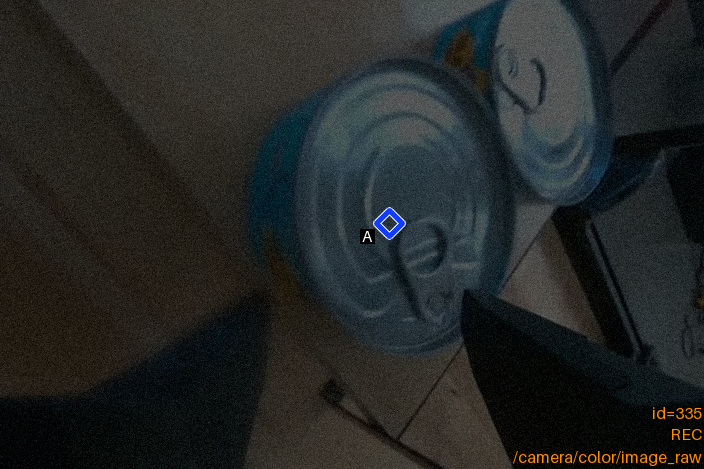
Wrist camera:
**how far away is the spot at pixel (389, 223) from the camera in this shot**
About 12.1 cm.

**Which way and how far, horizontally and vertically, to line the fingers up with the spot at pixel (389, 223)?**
0.6 cm to the right / 1.6 cm up.

